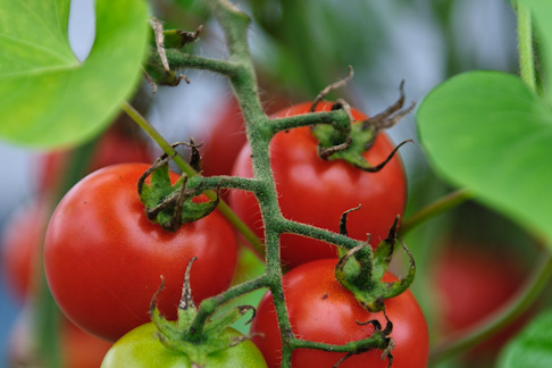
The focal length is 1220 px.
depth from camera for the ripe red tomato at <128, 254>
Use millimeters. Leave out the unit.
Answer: 352
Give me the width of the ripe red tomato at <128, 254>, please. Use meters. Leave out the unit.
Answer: 0.06
